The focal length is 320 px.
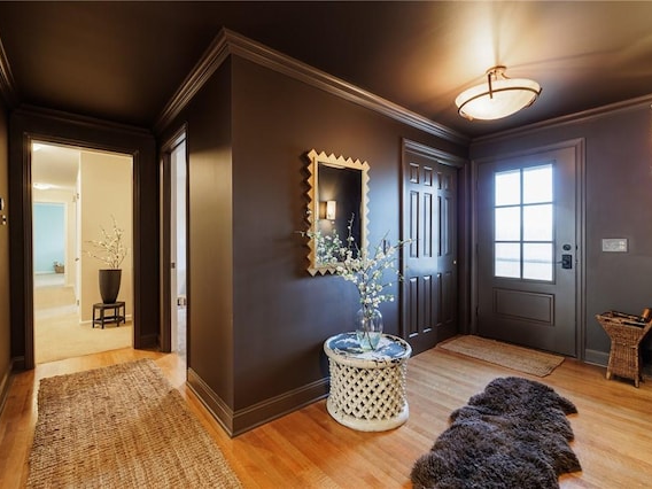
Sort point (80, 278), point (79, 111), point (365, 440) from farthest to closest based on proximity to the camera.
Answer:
point (80, 278), point (79, 111), point (365, 440)

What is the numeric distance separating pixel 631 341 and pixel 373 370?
2304mm

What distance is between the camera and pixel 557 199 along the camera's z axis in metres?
3.41

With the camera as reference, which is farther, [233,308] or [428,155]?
[428,155]

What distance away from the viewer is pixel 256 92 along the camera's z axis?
2.16 metres

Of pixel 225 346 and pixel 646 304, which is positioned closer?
pixel 225 346

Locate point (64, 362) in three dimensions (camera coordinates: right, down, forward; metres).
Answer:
(-2.60, 1.17, 3.23)

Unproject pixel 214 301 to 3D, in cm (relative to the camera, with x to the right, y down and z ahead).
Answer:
(-80, 41, 233)

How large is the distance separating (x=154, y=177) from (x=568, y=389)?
4505 mm

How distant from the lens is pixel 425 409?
233 cm

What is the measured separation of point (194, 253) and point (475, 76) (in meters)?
2.61

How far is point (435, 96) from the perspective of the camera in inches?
113

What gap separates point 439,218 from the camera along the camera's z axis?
12.3 feet

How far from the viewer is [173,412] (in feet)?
7.49

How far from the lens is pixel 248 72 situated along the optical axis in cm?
211

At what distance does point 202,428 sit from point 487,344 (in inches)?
121

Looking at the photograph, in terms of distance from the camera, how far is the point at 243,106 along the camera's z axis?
2.10 metres

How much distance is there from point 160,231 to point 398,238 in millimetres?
2573

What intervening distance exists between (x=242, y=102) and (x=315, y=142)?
61cm

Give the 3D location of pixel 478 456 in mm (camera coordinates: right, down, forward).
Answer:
(821, 1141, 1742)

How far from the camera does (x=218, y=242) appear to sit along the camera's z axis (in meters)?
2.24

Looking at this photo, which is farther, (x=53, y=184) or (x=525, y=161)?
(x=53, y=184)

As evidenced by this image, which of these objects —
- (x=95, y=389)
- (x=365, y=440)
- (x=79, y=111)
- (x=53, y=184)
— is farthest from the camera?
(x=53, y=184)
